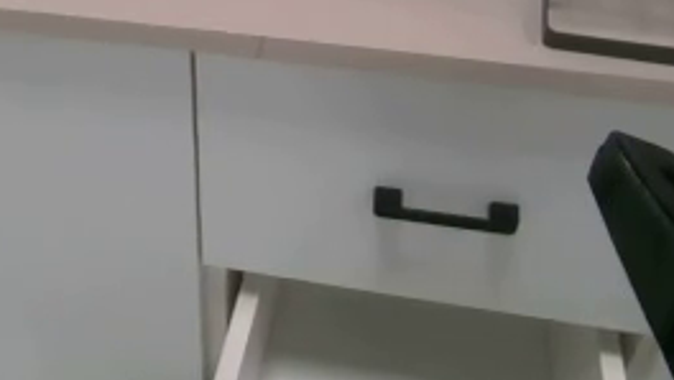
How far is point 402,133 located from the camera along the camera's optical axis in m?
0.59

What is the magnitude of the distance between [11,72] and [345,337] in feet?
1.44

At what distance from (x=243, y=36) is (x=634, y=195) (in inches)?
16.93

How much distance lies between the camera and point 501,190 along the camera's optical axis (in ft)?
2.01

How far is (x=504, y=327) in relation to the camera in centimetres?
89.6

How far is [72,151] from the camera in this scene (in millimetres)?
629

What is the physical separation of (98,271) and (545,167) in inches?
14.86

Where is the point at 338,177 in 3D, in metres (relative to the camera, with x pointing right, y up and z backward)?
(-0.002, 0.008, -0.620)

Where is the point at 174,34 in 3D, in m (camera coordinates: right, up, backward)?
(-0.106, 0.100, -0.538)

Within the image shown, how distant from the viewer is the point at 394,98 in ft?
1.87

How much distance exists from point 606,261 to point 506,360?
0.829 ft

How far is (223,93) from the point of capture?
22.82 inches

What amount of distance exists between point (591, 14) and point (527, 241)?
167 mm

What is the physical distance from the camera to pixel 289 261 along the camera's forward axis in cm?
67.9

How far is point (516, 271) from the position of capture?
2.176 ft

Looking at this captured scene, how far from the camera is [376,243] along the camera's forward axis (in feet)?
2.16

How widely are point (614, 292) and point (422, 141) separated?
0.650ft

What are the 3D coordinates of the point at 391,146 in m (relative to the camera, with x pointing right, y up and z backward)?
(0.035, 0.029, -0.597)

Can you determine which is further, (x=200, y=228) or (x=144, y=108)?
(x=200, y=228)
